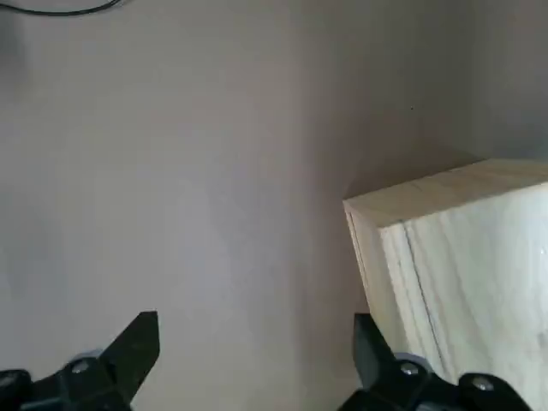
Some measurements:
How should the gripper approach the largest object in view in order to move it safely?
It should make gentle contact with a flat side and push slowly, as the object appears too wide to fit between the jaws.
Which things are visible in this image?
The image shows a pale wooden box or block, two black gripper fingers, part of a thin black cable and a plain greyish surface.
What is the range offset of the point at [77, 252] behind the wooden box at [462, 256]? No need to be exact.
207 millimetres more distance.
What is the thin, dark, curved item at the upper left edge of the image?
It appears to be a section of black cable.
